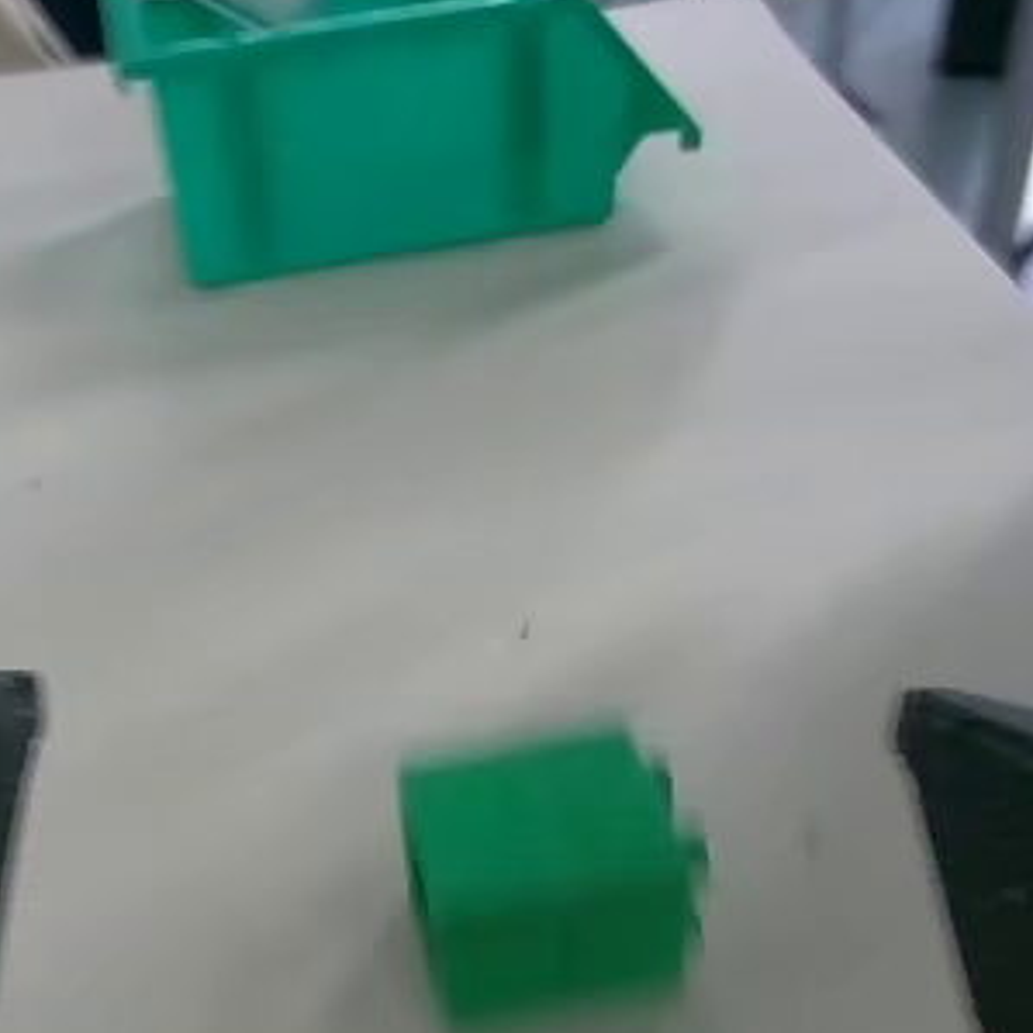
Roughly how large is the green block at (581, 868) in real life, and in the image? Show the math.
True size ≈ 4.2 cm
Endpoints: (412, 897), (701, 848)
Size in the image = √((701 − 412)² + (897 − 848)²) = 293 px
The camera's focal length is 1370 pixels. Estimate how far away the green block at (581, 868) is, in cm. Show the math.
Distance = focal length × true size / size in the image = 1370 × 4.2 / 293 = 19.6 cm
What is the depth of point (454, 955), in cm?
19.9
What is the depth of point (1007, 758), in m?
0.087
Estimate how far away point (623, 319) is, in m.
0.398
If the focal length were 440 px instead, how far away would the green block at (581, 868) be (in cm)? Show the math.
Distance = focal length × true size / size in the image = 440 × 4.2 / 293 = 6.3 cm
